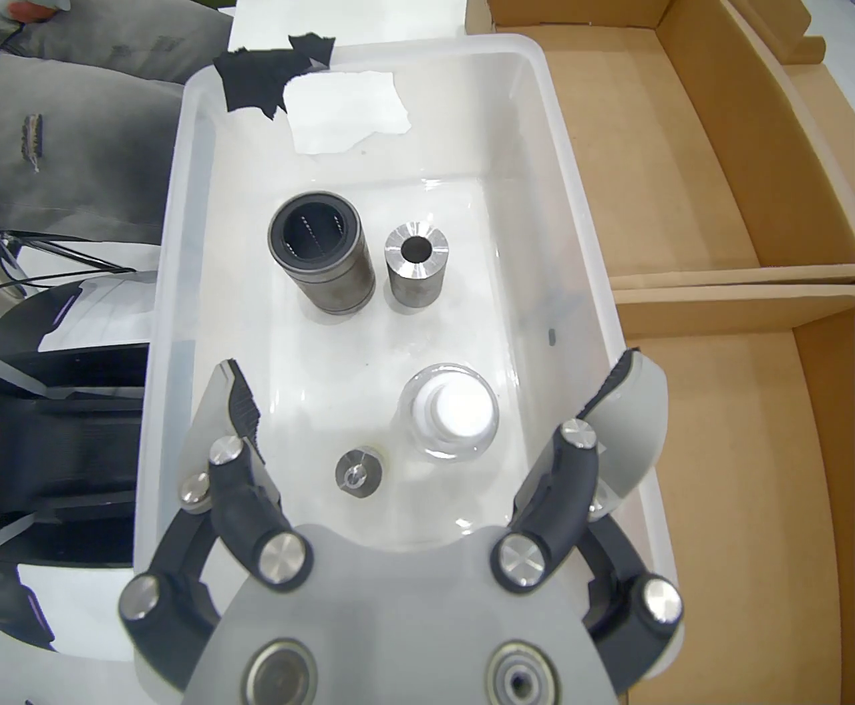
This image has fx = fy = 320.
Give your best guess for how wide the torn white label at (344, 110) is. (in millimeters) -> 46 millimeters
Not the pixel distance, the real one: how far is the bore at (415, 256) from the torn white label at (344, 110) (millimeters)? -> 103 millimeters
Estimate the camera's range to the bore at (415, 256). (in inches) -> 8 inches
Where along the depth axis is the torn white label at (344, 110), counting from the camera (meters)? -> 0.20 meters
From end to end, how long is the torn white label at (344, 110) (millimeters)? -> 72 millimeters
